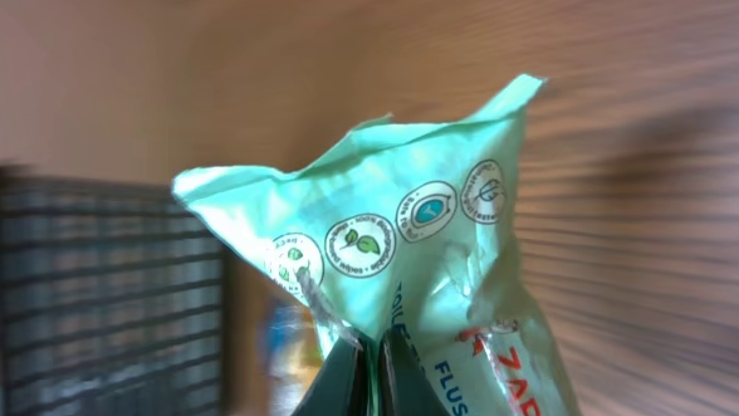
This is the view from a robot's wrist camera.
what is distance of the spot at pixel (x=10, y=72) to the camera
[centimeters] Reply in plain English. Relative to the camera, the spot at pixel (x=10, y=72) sits at a depth of 70.1 cm.
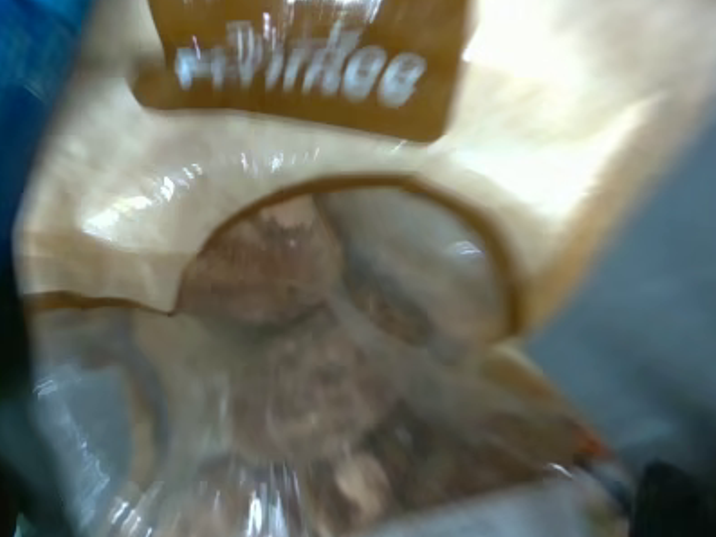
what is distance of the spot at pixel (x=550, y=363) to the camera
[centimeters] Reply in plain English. Relative to the camera, the spot at pixel (x=550, y=363) sits at a depth of 17.6 cm.
